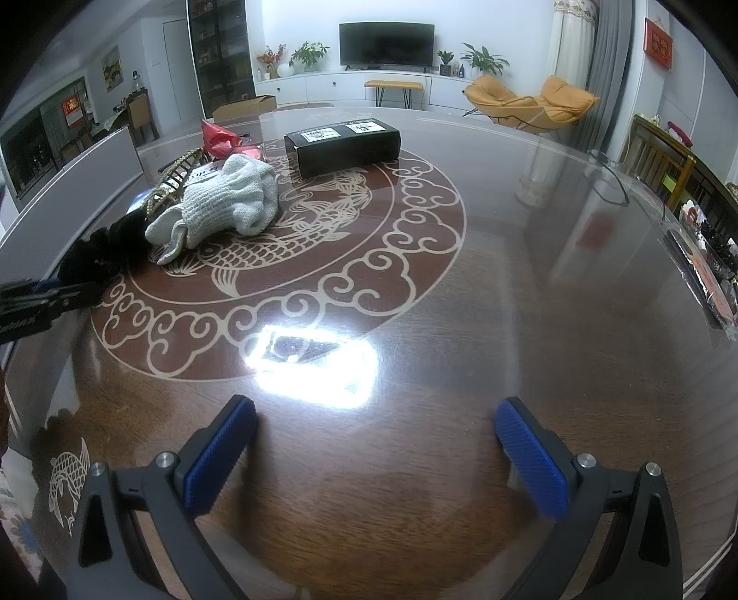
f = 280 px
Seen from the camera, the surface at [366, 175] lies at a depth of 23.2 cm.
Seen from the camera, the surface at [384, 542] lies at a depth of 8.0 cm.
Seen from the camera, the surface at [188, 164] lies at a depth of 19.3 cm.
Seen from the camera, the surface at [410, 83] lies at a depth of 187.1 cm.
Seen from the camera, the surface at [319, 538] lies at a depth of 8.1 cm.
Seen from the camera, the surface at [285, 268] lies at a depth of 16.2 cm.
